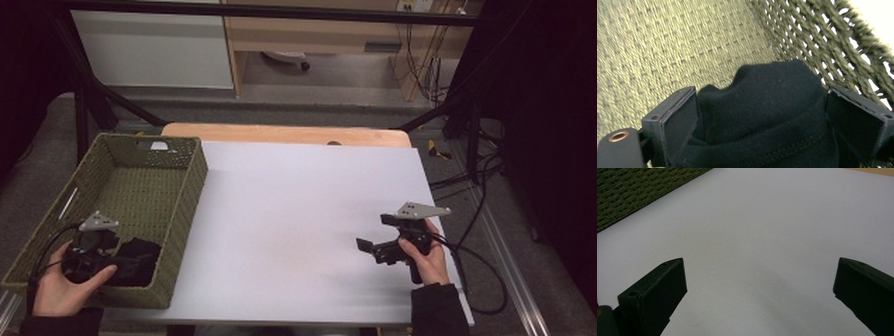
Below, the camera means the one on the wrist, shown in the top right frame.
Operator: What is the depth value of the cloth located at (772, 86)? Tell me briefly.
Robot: It's 0.089 m away.
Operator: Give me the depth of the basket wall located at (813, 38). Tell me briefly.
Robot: The basket wall located at (813, 38) sits about 0.131 m away.
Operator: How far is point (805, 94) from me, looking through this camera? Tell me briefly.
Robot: The depth is 0.089 m.
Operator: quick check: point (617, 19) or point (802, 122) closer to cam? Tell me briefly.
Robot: Point (802, 122), by the look of it.
